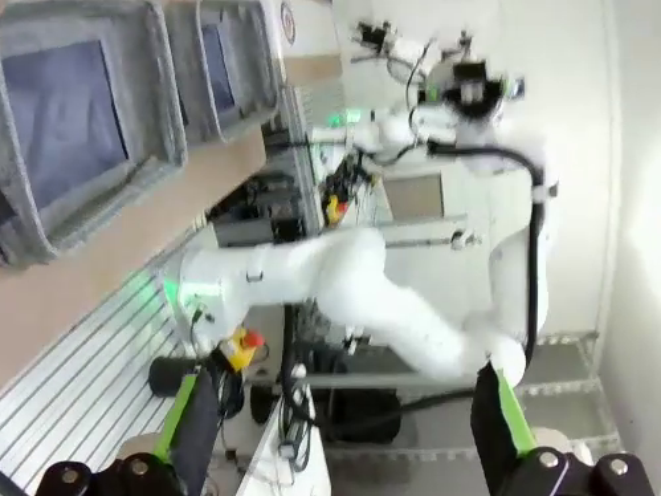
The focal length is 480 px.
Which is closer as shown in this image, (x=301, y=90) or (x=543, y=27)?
(x=301, y=90)

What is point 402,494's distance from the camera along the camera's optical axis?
2938 millimetres

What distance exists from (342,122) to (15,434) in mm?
2181

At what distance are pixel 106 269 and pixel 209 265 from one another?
0.393 meters

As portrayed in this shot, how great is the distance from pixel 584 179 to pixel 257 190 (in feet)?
8.221

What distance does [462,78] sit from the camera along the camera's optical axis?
63.8cm

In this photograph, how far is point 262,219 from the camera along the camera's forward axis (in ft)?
7.057

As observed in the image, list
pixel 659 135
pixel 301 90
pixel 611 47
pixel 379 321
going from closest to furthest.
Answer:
pixel 379 321, pixel 301 90, pixel 659 135, pixel 611 47

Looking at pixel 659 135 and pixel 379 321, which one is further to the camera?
pixel 659 135

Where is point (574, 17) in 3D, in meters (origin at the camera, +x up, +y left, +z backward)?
(1.665, -1.770, -2.895)

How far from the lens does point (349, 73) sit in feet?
10.356

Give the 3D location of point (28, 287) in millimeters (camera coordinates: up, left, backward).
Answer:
(-37, 294, -404)

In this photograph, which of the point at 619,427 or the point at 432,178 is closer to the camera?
the point at 432,178

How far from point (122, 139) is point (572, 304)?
4.042 m

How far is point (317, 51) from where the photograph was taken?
2174 millimetres

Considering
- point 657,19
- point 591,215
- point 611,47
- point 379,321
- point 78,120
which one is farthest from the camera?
point 591,215

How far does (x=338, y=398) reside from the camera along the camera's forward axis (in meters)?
2.981

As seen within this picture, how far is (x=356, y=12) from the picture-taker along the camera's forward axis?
323.3 centimetres

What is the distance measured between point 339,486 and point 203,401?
334.3cm

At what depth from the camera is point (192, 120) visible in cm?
65.4

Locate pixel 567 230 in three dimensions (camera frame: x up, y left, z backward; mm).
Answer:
(148, -1895, -3529)

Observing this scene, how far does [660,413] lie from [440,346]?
2.614 meters

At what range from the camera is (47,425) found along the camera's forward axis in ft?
1.810
